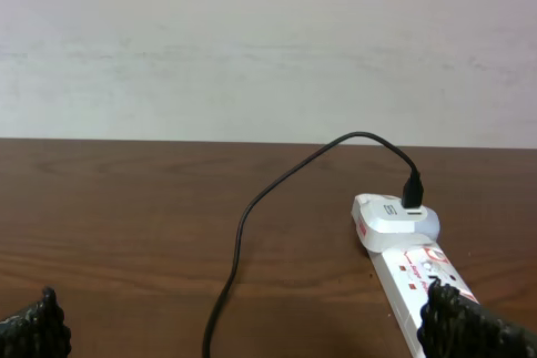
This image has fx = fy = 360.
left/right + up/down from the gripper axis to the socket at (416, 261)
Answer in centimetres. Go 15.3 cm to the right and 10.6 cm down.
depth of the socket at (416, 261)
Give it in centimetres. That's 30.9 cm.
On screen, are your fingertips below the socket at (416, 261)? Yes.
